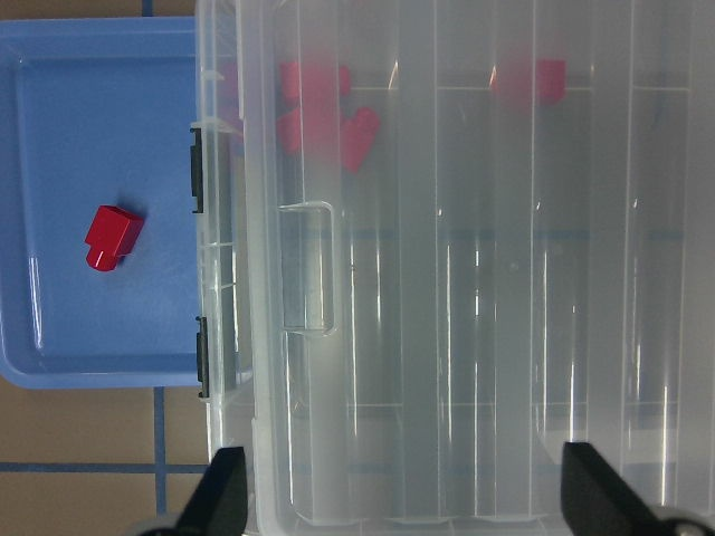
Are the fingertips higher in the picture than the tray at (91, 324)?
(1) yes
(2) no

(2)

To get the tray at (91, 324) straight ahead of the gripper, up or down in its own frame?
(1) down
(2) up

(1)

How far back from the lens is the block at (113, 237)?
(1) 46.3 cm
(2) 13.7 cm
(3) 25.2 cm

(1)

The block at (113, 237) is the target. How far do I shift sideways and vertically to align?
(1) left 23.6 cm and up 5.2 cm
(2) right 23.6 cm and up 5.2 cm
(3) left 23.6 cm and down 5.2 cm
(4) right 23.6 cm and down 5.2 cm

(1)

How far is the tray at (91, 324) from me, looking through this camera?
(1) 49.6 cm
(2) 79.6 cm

(1)

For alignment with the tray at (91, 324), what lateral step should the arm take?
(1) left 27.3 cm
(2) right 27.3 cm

(1)

